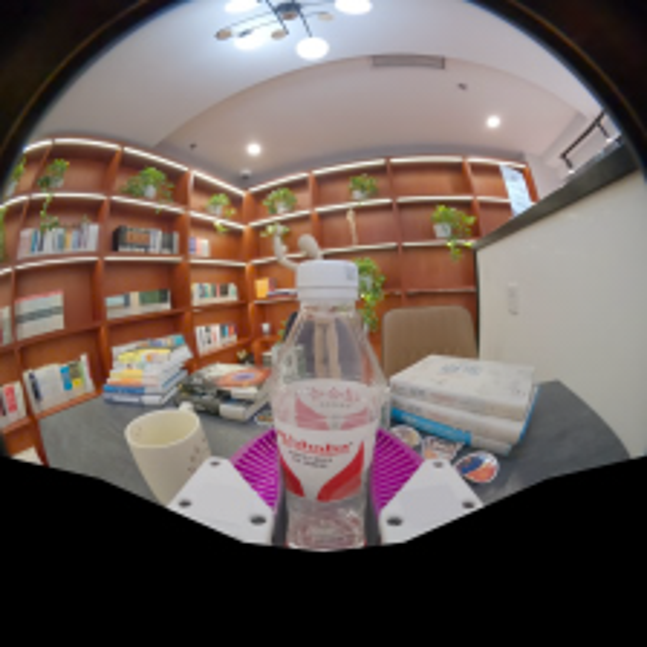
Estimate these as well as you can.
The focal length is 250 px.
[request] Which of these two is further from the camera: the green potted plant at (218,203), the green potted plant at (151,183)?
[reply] The green potted plant at (218,203)
